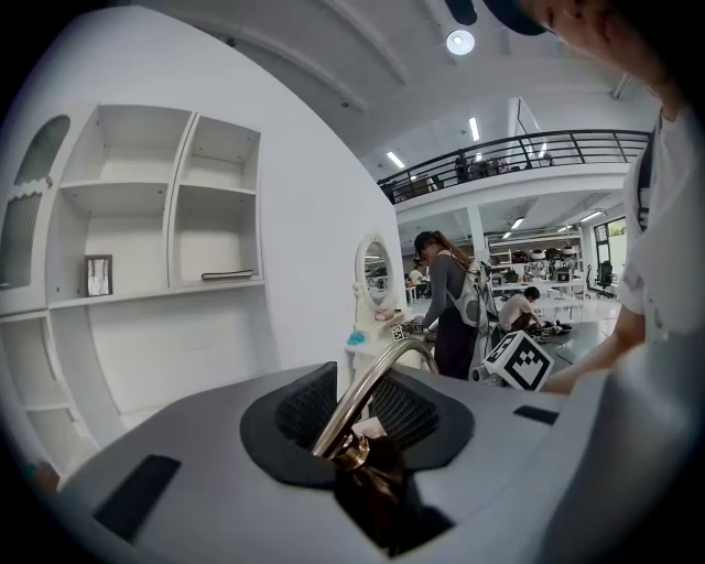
1. whats closer to the camera the dressing table at (370, 345) or the spot at (337, 128)
the dressing table at (370, 345)
2. Depth estimate for the spot at (423, 142), please.
3.36 metres
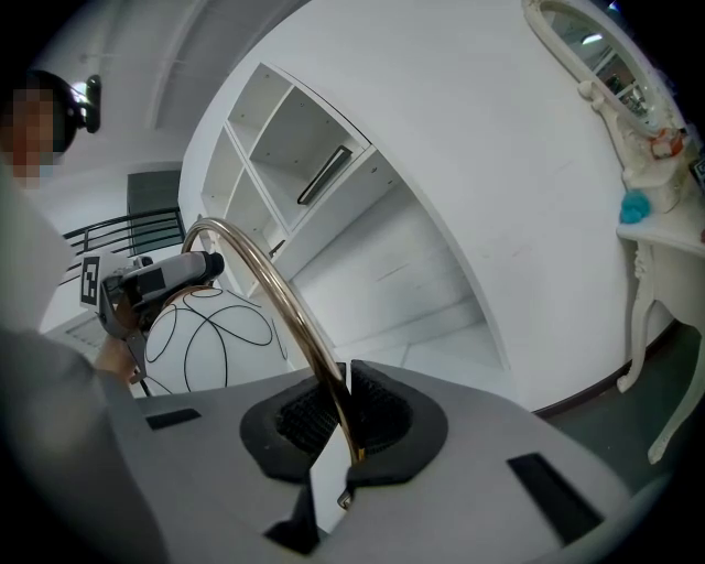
3. whats closer to the camera the spot at (307, 190) or the spot at (483, 290)
the spot at (483, 290)
4. Depth estimate for the spot at (441, 165), please.
0.24 metres
